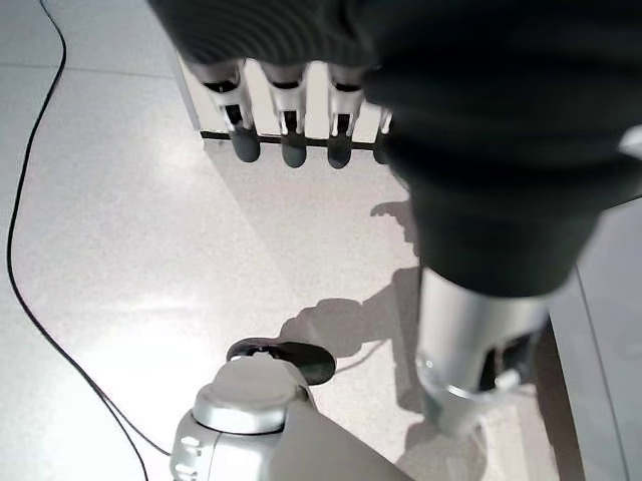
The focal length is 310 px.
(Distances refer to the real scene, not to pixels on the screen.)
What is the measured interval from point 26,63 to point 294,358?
2.788ft

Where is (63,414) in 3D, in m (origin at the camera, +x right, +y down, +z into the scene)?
(-0.410, 0.241, 0.502)

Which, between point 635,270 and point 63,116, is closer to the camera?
point 635,270

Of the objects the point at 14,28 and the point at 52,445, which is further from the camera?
the point at 14,28

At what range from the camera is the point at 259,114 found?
2.001ft

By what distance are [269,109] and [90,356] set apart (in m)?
0.547

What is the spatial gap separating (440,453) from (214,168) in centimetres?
68.2

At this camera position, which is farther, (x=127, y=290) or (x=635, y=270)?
(x=127, y=290)

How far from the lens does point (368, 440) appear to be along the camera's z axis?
1.721ft

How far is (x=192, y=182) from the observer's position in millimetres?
634

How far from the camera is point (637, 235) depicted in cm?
40.1

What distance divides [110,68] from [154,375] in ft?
2.181

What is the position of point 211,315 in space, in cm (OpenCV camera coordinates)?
(-19.5, 9.1, 56.7)

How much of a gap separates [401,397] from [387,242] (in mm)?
298

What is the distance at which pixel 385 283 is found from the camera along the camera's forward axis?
0.612m

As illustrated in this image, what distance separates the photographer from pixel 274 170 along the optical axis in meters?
0.662

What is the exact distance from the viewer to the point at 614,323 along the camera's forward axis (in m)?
0.425

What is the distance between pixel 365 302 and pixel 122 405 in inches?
17.85

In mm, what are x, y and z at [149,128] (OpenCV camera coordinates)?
(-353, -290, 656)

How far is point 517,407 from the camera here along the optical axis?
0.555 m

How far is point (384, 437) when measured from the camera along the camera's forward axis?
1.722 ft
